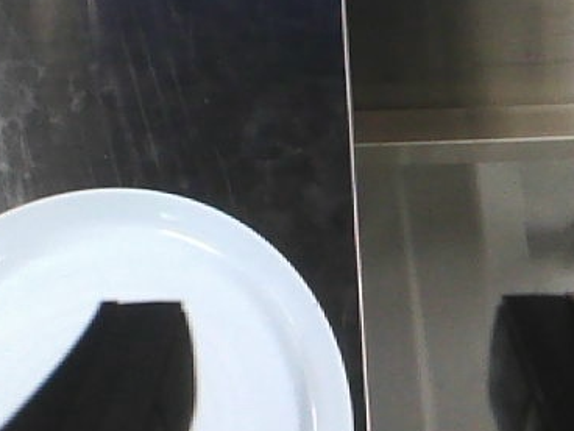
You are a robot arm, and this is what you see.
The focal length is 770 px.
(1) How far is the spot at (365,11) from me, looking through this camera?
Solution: It's about 859 mm away.
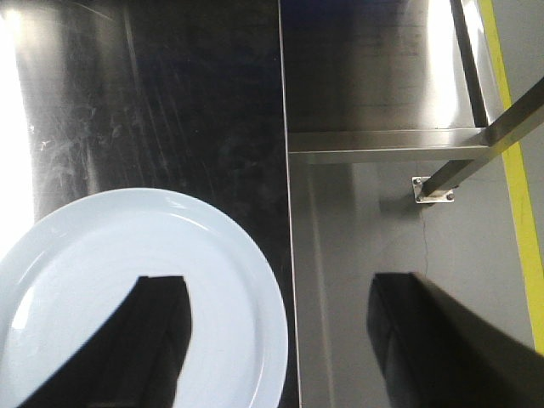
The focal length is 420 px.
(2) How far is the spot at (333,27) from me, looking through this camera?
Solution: It's about 866 mm away.
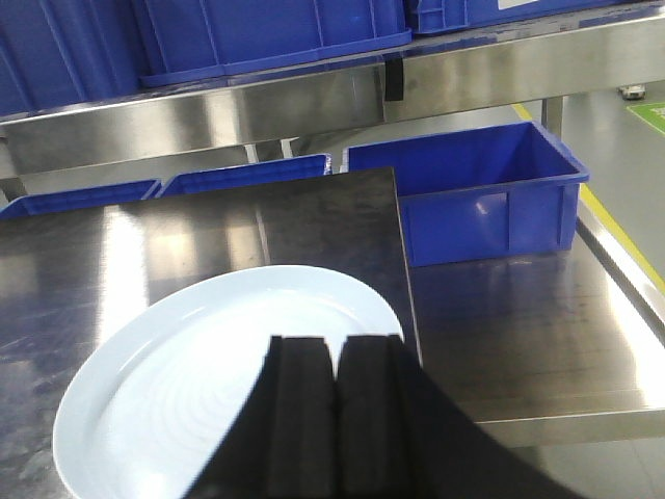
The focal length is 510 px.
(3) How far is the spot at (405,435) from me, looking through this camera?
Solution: It's about 85 mm away.
